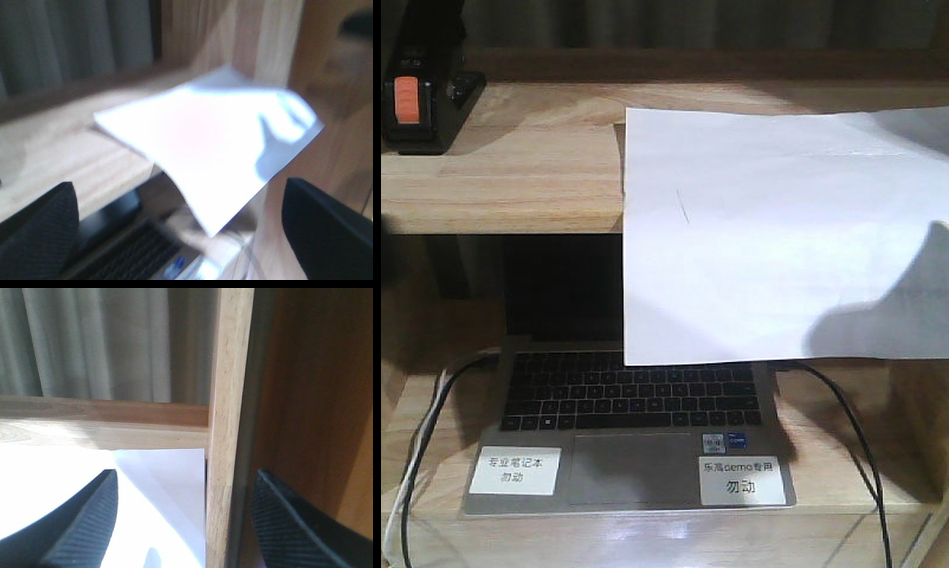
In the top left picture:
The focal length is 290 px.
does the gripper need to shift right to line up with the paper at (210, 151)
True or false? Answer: True
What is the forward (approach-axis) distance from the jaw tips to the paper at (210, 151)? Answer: 221 millimetres
